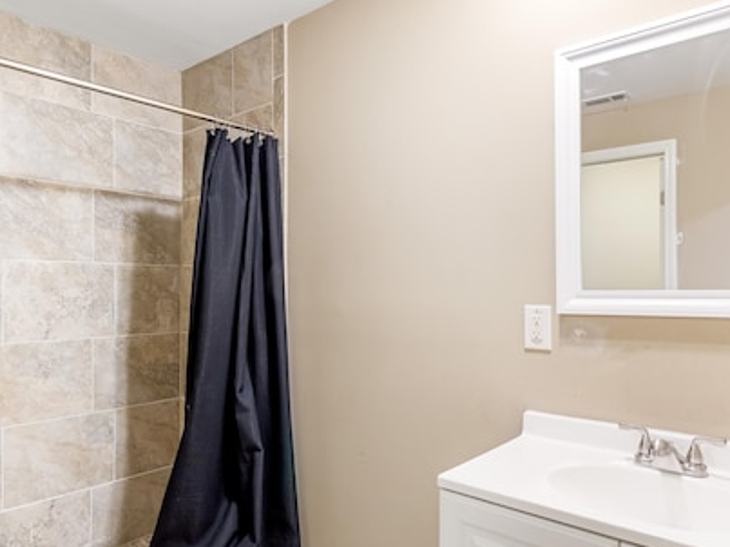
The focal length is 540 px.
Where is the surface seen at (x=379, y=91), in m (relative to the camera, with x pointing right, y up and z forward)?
(0.05, 0.65, 1.93)

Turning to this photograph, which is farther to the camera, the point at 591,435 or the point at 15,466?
the point at 15,466

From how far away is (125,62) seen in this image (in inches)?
102

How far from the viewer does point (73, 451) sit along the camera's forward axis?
2.36 meters

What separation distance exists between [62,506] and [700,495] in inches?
93.6

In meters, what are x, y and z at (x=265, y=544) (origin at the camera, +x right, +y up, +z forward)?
(-0.38, -1.03, 2.08)

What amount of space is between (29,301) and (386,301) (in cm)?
150

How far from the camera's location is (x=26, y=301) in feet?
7.36

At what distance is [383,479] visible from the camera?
6.28 ft

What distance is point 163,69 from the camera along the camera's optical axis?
273cm

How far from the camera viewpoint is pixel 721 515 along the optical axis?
46.5 inches

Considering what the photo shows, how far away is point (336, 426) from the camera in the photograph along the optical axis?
81.4 inches

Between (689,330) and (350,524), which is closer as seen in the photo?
(689,330)

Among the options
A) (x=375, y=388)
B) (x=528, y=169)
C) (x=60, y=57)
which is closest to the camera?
(x=528, y=169)

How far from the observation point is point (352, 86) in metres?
2.02

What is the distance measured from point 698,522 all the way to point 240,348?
1.49 meters

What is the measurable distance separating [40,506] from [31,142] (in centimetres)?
151

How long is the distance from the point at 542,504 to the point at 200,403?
1307 mm

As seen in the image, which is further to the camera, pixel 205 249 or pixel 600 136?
pixel 205 249

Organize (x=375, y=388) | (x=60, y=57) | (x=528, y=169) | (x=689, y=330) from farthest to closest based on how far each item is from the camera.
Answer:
1. (x=60, y=57)
2. (x=375, y=388)
3. (x=528, y=169)
4. (x=689, y=330)

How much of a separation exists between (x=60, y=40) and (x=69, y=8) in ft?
0.88

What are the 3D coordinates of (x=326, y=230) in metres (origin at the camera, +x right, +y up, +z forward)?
(-0.15, 0.17, 2.10)

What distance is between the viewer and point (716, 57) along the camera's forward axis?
1.28 metres
